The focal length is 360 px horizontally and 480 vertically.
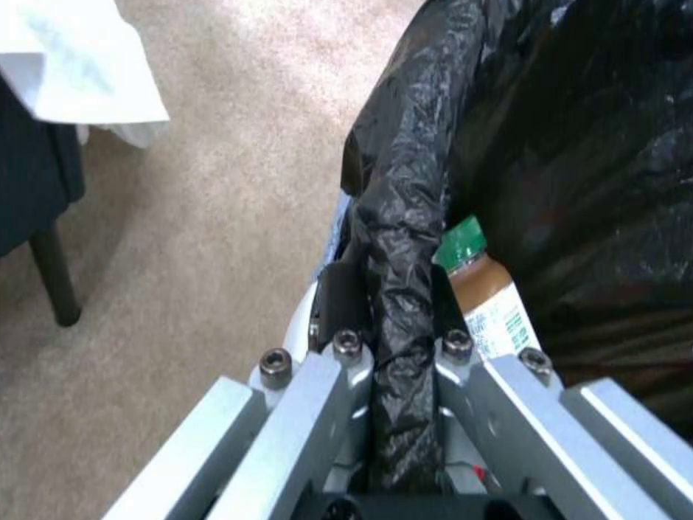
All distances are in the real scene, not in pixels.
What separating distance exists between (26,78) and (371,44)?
89.2 cm

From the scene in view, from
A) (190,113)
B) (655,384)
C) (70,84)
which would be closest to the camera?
(655,384)

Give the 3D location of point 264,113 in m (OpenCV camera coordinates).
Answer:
(-0.161, -0.217, 0.707)

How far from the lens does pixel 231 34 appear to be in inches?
29.52

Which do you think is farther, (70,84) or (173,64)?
(173,64)

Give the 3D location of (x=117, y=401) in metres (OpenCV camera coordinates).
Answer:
(-0.279, 0.129, 0.436)

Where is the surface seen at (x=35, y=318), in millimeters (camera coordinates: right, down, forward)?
(-377, 53, 432)

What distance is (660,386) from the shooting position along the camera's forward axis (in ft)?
0.63

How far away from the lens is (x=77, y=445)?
0.40m

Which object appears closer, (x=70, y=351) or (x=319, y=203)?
(x=70, y=351)

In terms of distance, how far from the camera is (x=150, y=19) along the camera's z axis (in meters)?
0.67

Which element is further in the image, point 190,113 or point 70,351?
point 190,113

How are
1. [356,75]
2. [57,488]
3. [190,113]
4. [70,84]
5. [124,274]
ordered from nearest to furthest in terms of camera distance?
[70,84] < [57,488] < [124,274] < [190,113] < [356,75]

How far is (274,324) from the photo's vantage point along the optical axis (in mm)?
555

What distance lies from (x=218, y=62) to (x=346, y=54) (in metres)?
0.33

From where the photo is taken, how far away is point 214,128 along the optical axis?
25.30 inches

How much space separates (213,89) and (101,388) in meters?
0.43

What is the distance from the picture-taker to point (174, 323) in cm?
49.6

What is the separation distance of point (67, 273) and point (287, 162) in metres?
0.38

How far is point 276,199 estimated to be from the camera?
64.1cm

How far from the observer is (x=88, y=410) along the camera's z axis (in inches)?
16.53

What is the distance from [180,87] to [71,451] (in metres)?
0.46

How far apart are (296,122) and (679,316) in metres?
0.66
